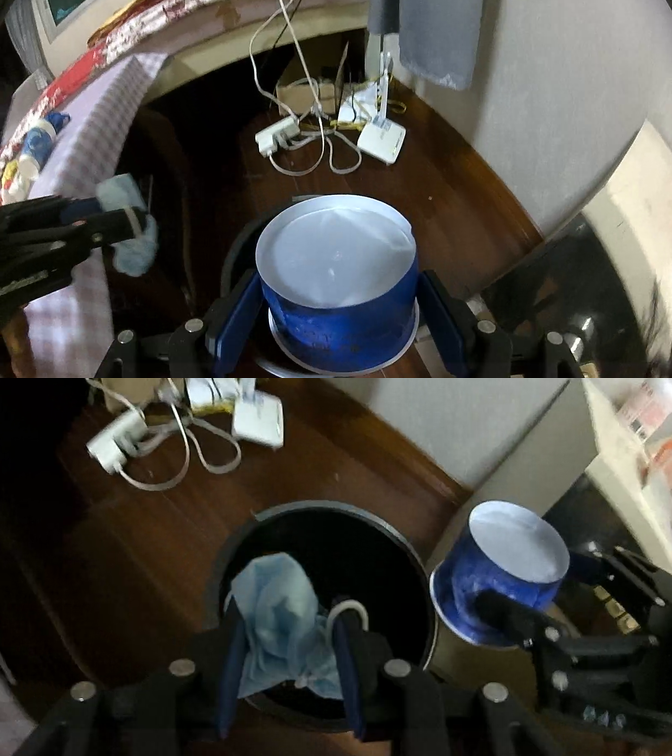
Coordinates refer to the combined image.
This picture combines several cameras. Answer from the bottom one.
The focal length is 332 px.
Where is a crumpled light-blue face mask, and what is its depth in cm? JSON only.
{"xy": [278, 607], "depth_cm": 10.7}
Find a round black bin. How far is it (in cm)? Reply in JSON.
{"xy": [320, 509], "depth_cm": 36.6}
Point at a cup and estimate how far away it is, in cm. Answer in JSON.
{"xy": [504, 580], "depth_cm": 13.5}
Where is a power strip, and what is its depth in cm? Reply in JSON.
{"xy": [116, 445], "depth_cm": 59.7}
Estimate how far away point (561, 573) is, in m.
0.136
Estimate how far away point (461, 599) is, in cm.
15.5
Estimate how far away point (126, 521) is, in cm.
57.8
